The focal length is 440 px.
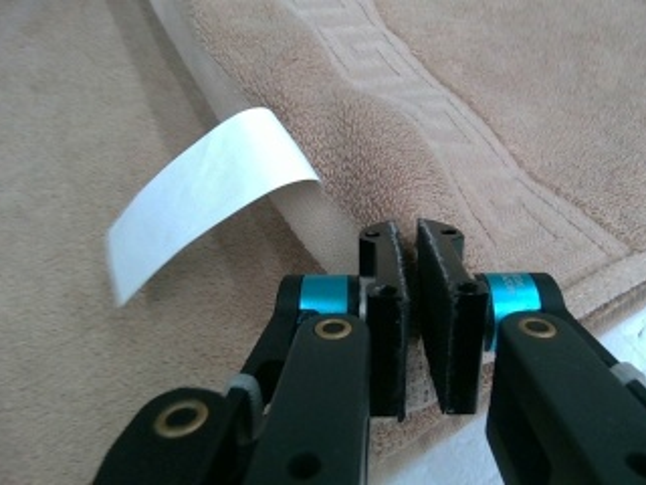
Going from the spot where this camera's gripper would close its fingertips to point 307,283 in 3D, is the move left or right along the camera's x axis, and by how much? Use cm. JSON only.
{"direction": "left", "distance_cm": 2.2}

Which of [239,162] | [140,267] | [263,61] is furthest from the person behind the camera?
[263,61]

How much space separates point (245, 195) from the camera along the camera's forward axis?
131 millimetres

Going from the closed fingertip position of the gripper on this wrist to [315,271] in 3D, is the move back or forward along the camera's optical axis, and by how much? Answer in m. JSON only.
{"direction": "forward", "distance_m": 0.055}

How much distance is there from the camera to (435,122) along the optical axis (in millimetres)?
182

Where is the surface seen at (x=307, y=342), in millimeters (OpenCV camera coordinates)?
(-2, 15, 68)

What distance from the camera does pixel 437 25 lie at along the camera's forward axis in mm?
218

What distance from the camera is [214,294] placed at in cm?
16.8

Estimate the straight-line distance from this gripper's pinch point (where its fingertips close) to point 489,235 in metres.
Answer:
0.063

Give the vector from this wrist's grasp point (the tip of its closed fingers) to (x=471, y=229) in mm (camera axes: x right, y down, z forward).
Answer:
(36, -11, 46)

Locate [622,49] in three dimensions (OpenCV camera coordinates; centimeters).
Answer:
(14.4, -9.3, 19.7)

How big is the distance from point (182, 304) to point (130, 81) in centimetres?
13.2

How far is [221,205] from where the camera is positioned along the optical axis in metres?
0.134

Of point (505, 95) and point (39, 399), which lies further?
point (505, 95)

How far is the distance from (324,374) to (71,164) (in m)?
0.195

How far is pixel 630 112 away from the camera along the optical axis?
0.591 ft

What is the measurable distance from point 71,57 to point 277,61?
13.3 centimetres

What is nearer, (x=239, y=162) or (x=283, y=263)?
(x=239, y=162)

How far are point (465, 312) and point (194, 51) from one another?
0.181 metres

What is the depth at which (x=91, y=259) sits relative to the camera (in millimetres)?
183

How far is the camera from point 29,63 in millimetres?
250

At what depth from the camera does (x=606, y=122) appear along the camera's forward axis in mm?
179

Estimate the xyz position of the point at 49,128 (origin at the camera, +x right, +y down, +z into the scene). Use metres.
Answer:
(-0.132, -0.055, 0.224)

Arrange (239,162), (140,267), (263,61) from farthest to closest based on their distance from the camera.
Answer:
(263,61)
(140,267)
(239,162)

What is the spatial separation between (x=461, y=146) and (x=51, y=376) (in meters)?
0.175

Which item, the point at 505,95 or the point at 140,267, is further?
the point at 505,95

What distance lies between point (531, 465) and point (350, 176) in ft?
0.373
